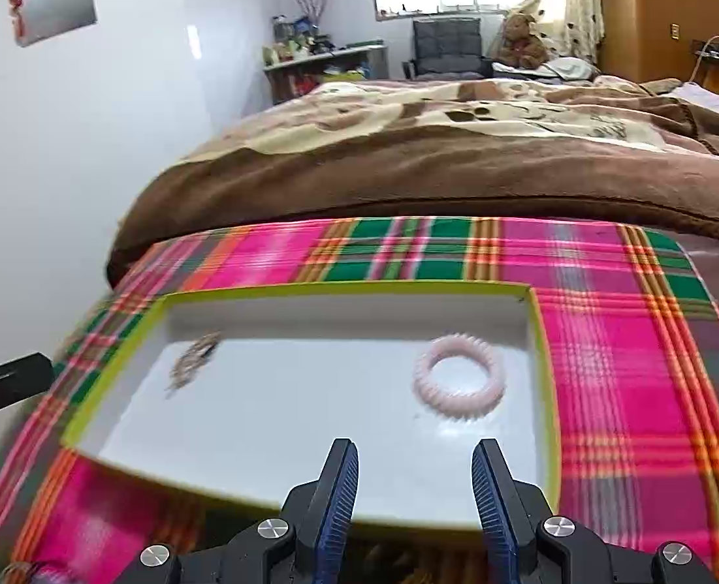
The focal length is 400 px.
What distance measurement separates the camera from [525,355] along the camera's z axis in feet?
0.733

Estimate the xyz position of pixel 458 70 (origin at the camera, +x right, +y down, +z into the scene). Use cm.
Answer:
(56.7, -143.2, 223.0)

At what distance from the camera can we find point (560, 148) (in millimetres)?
713

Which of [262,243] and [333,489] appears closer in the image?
[333,489]

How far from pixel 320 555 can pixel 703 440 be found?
0.212 metres

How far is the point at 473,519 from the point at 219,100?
94.48 inches

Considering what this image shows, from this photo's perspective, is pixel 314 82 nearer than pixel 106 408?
No

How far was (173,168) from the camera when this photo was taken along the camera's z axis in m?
0.899

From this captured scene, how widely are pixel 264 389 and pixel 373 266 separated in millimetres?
143

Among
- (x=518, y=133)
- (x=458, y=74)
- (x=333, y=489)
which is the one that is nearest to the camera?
(x=333, y=489)

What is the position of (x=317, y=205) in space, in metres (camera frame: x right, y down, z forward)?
(-0.077, -0.156, 0.713)

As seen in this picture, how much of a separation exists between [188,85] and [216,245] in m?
1.861

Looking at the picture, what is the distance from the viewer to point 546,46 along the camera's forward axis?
6.920ft

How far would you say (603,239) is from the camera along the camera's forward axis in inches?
12.45

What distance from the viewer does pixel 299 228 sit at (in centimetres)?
42.4

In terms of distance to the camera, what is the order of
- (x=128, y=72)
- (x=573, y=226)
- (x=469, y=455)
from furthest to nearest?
(x=128, y=72)
(x=573, y=226)
(x=469, y=455)

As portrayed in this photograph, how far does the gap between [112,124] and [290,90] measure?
56.70 inches

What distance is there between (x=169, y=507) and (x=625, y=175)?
78.4 cm

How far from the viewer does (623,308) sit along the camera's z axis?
0.792 feet

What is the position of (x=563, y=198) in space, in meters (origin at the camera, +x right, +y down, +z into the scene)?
(0.328, -0.164, 0.590)

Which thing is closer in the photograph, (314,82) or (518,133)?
(518,133)

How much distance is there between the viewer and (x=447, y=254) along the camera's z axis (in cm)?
33.3

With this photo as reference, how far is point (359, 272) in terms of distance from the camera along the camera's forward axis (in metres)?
0.333
